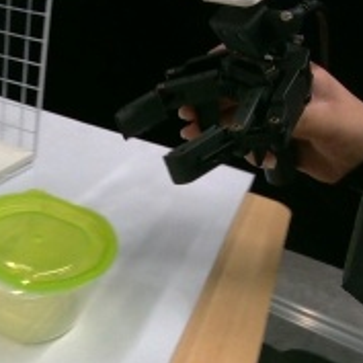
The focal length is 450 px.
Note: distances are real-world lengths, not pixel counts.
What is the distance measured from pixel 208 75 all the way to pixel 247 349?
8.30 inches

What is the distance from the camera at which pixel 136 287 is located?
0.351 meters

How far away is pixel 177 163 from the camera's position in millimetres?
278

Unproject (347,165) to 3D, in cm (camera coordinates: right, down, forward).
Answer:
(11.7, -1.2, 35.3)

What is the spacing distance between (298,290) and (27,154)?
1.195 metres

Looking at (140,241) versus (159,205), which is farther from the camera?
(159,205)

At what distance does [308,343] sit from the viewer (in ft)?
4.255

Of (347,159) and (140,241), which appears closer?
(347,159)

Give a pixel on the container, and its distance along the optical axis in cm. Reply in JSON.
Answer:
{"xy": [33, 261], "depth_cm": 25.8}

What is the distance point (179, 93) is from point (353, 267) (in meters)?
0.270

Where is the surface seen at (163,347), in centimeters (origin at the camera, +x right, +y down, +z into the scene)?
(-1.3, 11.2, 30.2)

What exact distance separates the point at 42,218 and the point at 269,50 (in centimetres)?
19.0

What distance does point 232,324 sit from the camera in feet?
1.231

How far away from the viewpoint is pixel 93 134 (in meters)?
0.628

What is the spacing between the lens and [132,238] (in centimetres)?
41.2

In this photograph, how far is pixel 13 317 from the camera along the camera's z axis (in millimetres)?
254

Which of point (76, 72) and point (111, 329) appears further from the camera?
point (76, 72)

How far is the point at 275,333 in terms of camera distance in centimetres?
129.9
